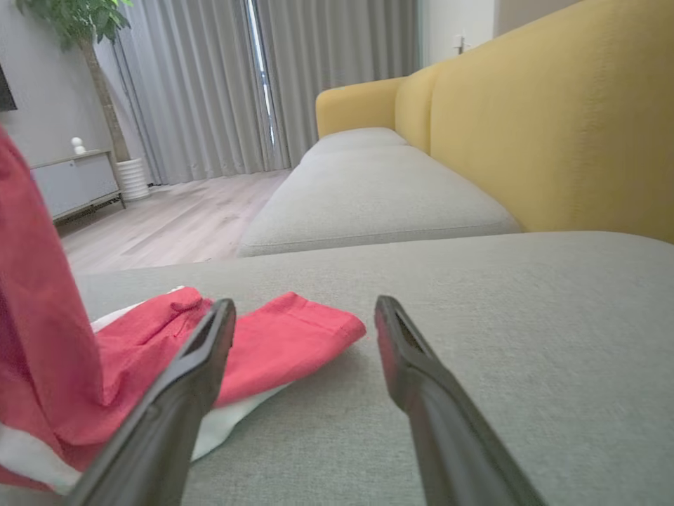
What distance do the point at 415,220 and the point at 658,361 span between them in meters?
0.451

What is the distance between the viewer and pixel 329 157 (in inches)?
56.12

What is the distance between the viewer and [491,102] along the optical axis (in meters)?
0.869

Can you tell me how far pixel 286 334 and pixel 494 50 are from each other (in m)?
0.952

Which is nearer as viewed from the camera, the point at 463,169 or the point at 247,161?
the point at 463,169

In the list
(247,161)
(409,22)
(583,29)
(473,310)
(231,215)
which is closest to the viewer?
(473,310)

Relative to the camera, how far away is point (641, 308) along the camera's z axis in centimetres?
30.0

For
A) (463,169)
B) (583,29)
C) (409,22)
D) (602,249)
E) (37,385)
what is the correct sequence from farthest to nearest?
(409,22) → (463,169) → (583,29) → (602,249) → (37,385)

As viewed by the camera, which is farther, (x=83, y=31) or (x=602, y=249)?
(x=83, y=31)

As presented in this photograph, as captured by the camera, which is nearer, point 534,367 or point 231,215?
point 534,367

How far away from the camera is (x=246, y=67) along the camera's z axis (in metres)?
3.490

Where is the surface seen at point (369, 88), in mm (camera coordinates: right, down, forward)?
(236, -1221, 2717)

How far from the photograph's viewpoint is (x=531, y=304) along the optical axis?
1.024 ft

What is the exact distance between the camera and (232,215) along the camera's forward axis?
2.238 m

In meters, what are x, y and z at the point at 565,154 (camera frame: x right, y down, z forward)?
(0.363, -0.156, 0.596)

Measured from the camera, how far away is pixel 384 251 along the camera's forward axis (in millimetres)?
459

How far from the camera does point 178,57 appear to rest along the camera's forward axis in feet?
11.355

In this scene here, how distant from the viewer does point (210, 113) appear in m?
3.644

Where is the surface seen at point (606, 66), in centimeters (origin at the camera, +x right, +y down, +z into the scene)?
(37.9, -26.2, 53.0)

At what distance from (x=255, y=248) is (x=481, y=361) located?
514 millimetres

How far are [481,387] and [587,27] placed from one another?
599mm

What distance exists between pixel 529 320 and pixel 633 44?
1.557ft

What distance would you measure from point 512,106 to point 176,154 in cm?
380.0
